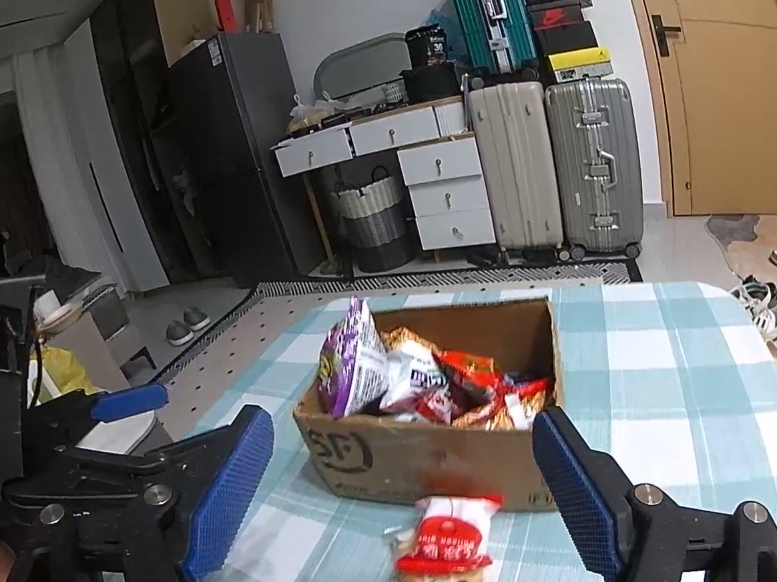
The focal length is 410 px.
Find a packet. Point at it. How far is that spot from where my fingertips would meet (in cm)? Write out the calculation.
Where the fingertips would meet: at (406, 419), depth: about 12.9 cm
Packet: at (351, 365), depth: about 31.8 cm
Forward = object depth - fingertip depth = 31.8 - 12.9 = 18.9 cm
Right of the fingertips: about -4.2 cm
Down from the fingertips: about 0.9 cm
Total distance = sqrt(forward^2 + right^2 + down^2) = sqrt(18.9^2 + (-4.2)^2 + 0.9^2) = 19.4 cm
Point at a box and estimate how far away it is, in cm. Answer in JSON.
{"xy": [377, 458], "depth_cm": 31.1}
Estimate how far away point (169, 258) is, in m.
2.828
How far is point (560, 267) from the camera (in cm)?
180.0
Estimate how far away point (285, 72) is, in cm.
211.8
